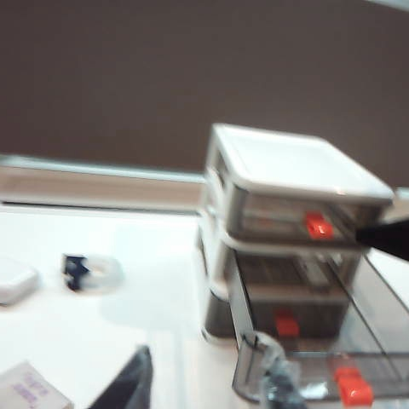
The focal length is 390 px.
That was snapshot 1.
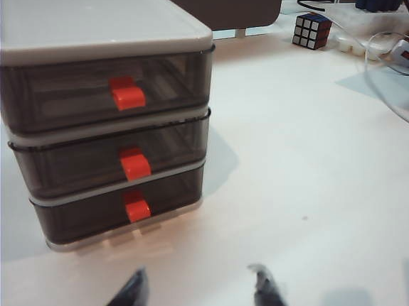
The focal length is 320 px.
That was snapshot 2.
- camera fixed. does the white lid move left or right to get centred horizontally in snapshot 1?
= left
